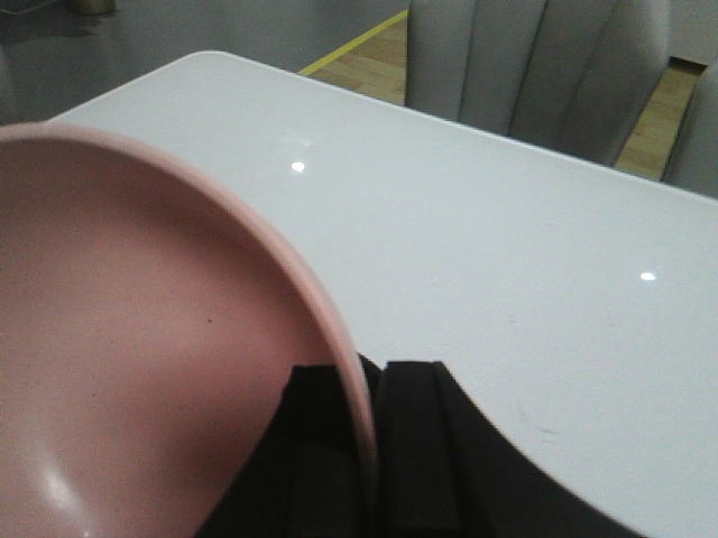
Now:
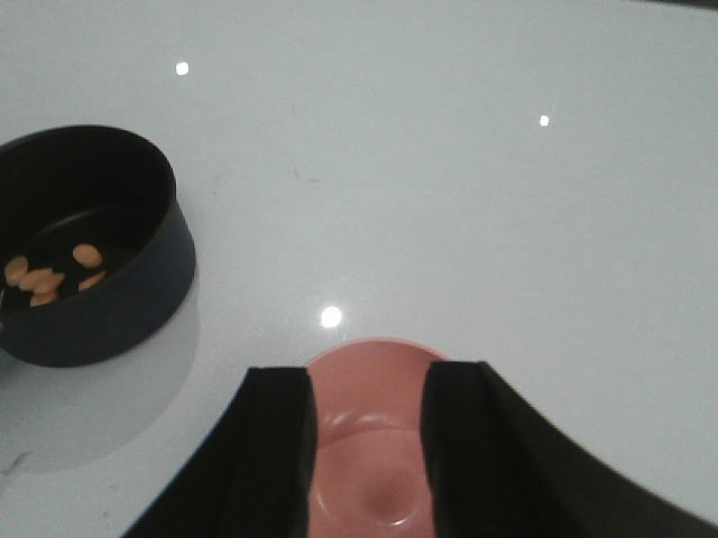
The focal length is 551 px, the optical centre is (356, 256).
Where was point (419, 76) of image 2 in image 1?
[668, 288]
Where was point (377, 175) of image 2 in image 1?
[633, 429]
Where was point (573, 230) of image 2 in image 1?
out of view
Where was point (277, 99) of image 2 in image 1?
[492, 286]
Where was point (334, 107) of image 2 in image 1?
[564, 311]
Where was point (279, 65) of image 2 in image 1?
[492, 241]
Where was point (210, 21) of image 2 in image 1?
[413, 172]
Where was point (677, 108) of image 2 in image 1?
out of view
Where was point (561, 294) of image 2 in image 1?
out of view
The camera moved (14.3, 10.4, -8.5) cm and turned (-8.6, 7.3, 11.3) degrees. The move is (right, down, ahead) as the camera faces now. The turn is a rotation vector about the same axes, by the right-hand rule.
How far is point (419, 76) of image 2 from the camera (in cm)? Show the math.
Match in image 1: (668, 288)
Lens distortion: small
With the camera's turn undone = (668, 288) rotated by (8.6, -7.3, -11.3) degrees = (576, 154)
Shift in x = 576 - 419 = 157 px
Pixels from centre = 576 - 356 = 220 px
Depth = (focal length * move right - pixels from centre * move ahead) / shift = (551 * 14.3 - 220 * (-8.5)) / 157 = (7879.3 - (-1870)) / 157 = 9749.3 / 157 = 62.1 cm
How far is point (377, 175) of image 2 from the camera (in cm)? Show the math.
Match in image 1: (633, 429)
Lens distortion: small
With the camera's turn undone = (633, 429) rotated by (8.6, -7.3, -11.3) degrees = (562, 289)
Shift in x = 562 - 377 = 185 px
Pixels from centre = 562 - 356 = 206 px
Depth = (focal length * move right - pixels from centre * move ahead) / shift = (551 * 14.3 - 206 * (-8.5)) / 185 = (7879.3 - (-1751)) / 185 = 9630.3 / 185 = 52.1 cm
